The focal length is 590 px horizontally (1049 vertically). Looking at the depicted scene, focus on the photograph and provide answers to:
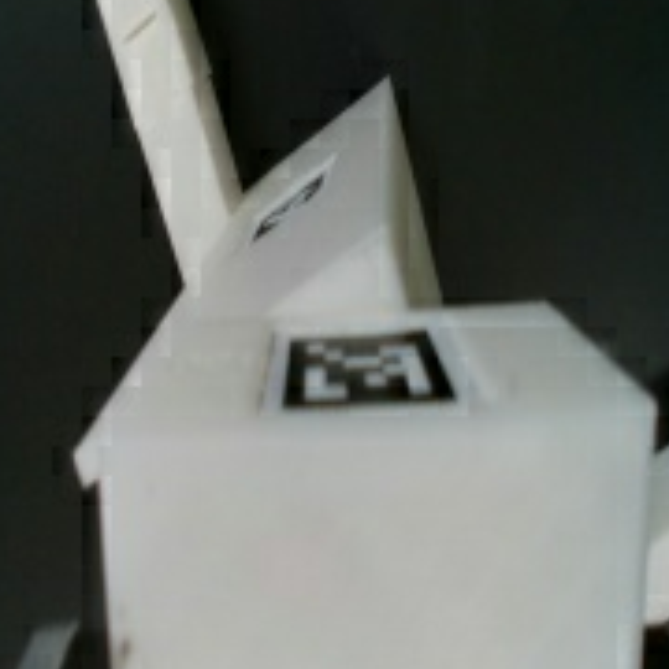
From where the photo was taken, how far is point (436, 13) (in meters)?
0.213

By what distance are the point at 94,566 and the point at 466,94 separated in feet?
0.618

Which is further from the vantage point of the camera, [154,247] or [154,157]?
[154,247]

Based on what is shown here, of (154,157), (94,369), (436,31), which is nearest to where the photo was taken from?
(154,157)

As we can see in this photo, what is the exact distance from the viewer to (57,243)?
0.750ft

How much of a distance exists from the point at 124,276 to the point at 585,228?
0.584ft

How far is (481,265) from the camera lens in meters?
0.228

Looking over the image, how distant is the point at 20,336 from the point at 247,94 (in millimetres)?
107

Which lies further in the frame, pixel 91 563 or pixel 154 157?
pixel 91 563

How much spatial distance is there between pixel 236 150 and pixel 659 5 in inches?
6.12

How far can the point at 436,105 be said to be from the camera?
0.717 ft

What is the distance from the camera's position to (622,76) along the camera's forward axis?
0.709 ft

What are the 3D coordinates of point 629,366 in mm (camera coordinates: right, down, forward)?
(116, 7, 234)

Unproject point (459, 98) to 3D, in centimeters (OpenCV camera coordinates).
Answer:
(4.6, -4.9, 21.8)

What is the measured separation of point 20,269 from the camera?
230 millimetres

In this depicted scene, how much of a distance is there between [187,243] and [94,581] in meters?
0.109

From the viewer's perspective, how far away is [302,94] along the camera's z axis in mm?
218

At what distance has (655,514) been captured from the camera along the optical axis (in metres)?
0.220

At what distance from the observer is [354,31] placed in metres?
0.215

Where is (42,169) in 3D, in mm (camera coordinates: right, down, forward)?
(-111, -36, 224)

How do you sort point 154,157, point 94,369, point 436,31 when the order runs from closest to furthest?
point 154,157, point 436,31, point 94,369

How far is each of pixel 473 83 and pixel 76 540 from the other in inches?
7.61

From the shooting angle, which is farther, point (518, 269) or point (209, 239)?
point (518, 269)
